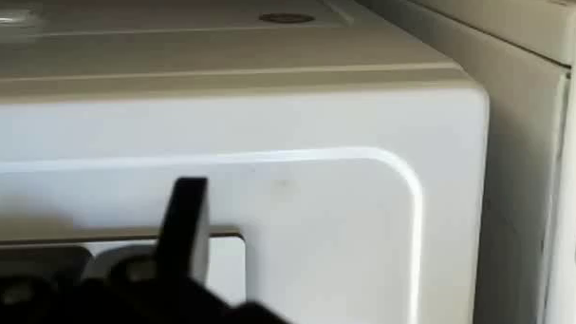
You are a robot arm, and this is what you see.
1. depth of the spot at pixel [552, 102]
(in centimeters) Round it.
Roughly 45 centimeters.
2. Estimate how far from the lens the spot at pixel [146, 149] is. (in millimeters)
Roughly 386 millimeters.
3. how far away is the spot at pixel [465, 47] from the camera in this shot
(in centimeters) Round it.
Roughly 60 centimeters.
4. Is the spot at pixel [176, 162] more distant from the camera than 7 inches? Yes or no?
Yes.
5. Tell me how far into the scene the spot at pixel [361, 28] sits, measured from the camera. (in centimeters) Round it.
Roughly 56 centimeters.
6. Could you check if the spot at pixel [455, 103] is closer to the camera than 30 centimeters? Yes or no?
No.
